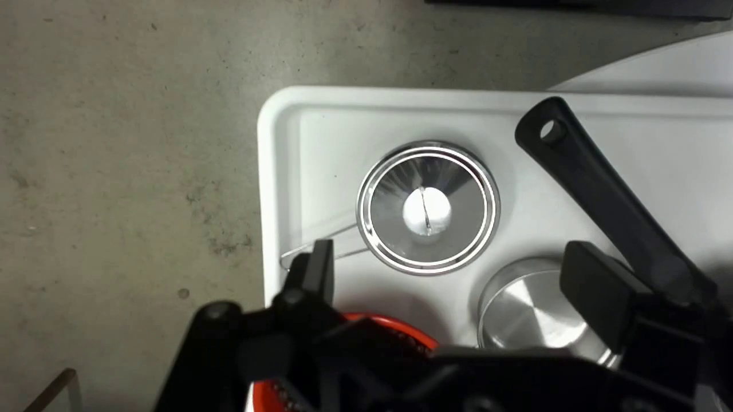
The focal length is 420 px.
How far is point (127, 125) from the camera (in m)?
1.14
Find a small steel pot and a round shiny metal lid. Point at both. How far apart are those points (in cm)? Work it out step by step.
Small steel pot: pixel (527, 309), depth ~ 32.3 cm
Round shiny metal lid: pixel (426, 246), depth ~ 30.4 cm
Offset in the image plane ~ 9.5 cm
Depth offset = 32.3 - 30.4 = 1.9 cm
Distance = sqrt(offset in the image plane**2 + depth offset**2) = sqrt(9.5**2 + 1.9**2) = 9.7 cm
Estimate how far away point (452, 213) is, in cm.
29.6
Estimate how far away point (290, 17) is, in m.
1.01
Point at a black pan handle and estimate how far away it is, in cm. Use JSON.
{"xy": [607, 183], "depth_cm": 22.6}
